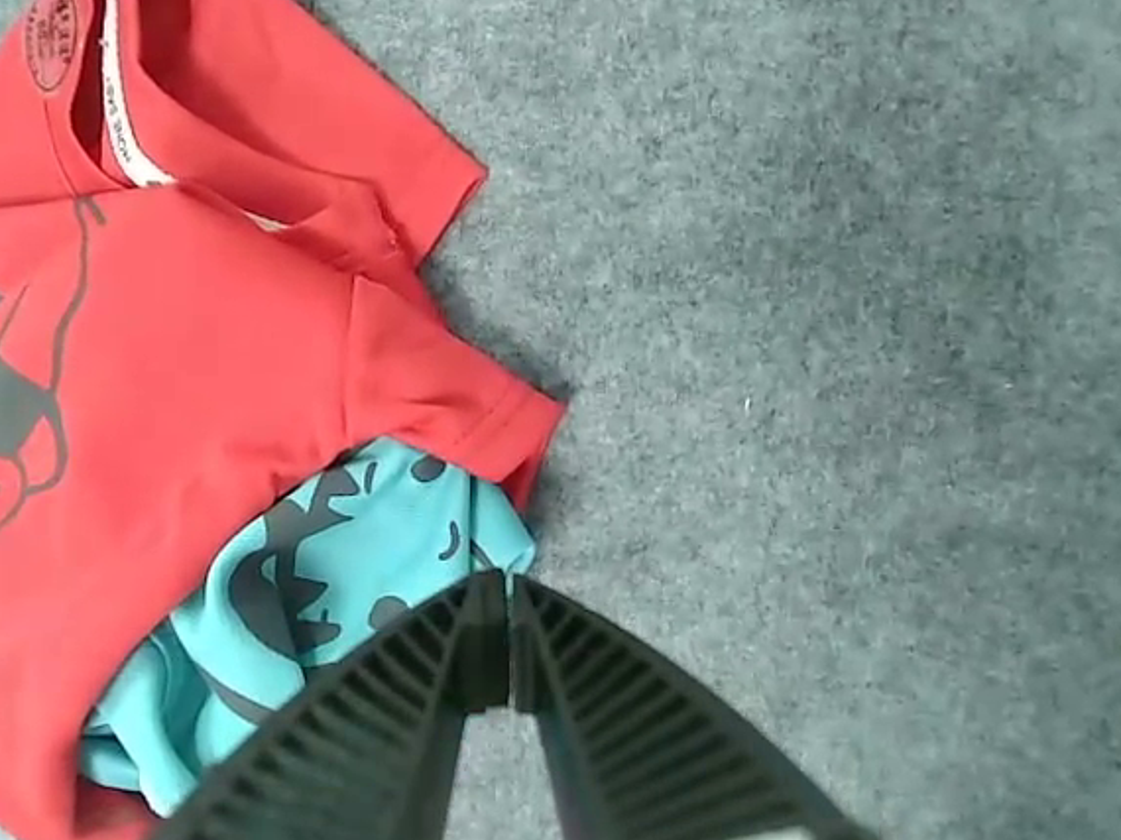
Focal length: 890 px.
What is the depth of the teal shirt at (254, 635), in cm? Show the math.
Real size ≈ 12.1 cm
Edge pixels: (81, 755), (482, 480)
Size in the image = sqrt((482 - 81)^2 + (755 - 480)^2) = 486 px
Depth = focal length * real size / size in the image = 890 * 12.1 / 486 = 22.2 cm
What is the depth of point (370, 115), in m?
0.26
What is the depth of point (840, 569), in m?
0.26
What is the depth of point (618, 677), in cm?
10.7
